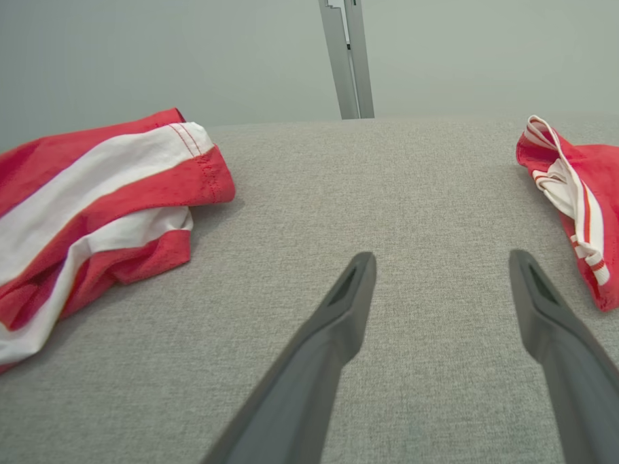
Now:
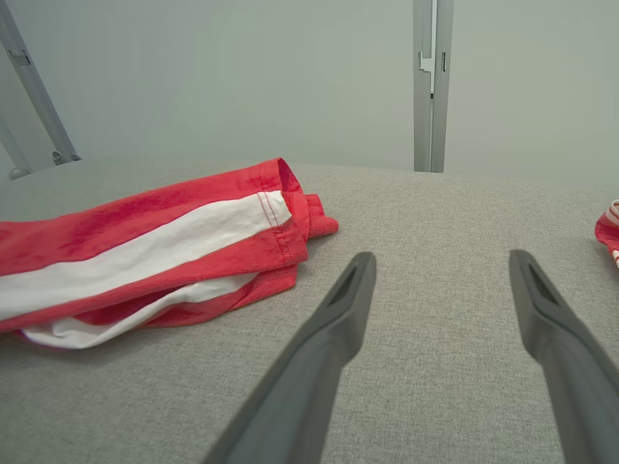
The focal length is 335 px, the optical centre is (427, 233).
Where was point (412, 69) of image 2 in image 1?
[318, 6]
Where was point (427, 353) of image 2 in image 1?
hidden
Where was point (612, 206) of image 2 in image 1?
[529, 123]
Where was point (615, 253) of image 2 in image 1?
[535, 174]
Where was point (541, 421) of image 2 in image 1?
[454, 360]
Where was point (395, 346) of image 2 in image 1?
[291, 306]
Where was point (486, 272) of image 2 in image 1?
[399, 213]
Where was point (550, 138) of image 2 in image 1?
[480, 71]
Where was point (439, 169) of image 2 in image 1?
[370, 119]
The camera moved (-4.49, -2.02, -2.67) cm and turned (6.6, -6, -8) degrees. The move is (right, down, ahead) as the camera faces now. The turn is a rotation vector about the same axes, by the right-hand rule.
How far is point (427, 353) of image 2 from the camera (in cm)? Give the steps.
Match in image 1: hidden, so can't triangulate
Depth by eye ≈ 22.2 cm
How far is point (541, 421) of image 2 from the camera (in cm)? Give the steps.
Match in image 1: (454, 360)
Lens distortion: small
With the camera's turn undone = (454, 360) rotated by (-6.6, 6, 8) degrees = (470, 413)
Parallax in x = 470 - 541 = -71 px
Pixels from centre = 470 - 427 = 43 px
Depth = (focal length · move right - pixels from centre · move ahead) / parallax = (335 · (-4.49) - 43 · (-2.67)) / (-71) = (-1504.15 - (-114.81)) / (-71) = -1389.34 / (-71) = 19.6 cm
